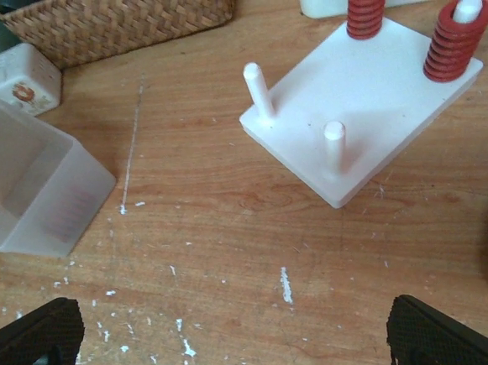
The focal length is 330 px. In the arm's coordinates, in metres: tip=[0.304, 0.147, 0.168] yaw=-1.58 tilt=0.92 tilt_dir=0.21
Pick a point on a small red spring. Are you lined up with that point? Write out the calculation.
Small red spring: pixel (455, 41)
Where the gripper would land if lowered vertically: (297, 331)
Offset right in the picture ≈ 0.127 m
Offset up in the picture ≈ 0.180 m
Picture right, in the arm's axes = (cos(yaw), sin(yaw)) = (cos(-1.58), sin(-1.58)) = (-0.009, -1.000)
Picture up, in the arm's axes = (-sin(yaw), cos(yaw)) = (1.000, -0.009)
Move = offset right × picture right + offset up × picture up = 0.127 × (-0.009, -1.000) + 0.180 × (1.000, -0.009) = (0.179, -0.129) m
Target = tip + move = (0.304, 0.147) + (0.179, -0.129) = (0.483, 0.018) m
Length of the move = √(0.179² + (-0.129)²) = 0.221 m
Lined up (within 0.02 m)? 0.221 ≥ 0.02, so no
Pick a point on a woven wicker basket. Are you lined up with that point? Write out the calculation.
Woven wicker basket: pixel (76, 33)
Where the gripper would land if lowered vertically: (297, 331)
Offset right in the picture ≈ -0.219 m
Offset up in the picture ≈ 0.316 m
Picture right, in the arm's axes = (cos(yaw), sin(yaw)) = (cos(-1.58), sin(-1.58)) = (-0.009, -1.000)
Picture up, in the arm's axes = (-sin(yaw), cos(yaw)) = (1.000, -0.009)
Move = offset right × picture right + offset up × picture up = -0.219 × (-0.009, -1.000) + 0.316 × (1.000, -0.009) = (0.318, 0.216) m
Target = tip + move = (0.304, 0.147) + (0.318, 0.216) = (0.622, 0.363) m
Length of the move = √(0.318² + 0.216²) = 0.384 m
Lined up (within 0.02 m)? 0.384 ≥ 0.02, so no
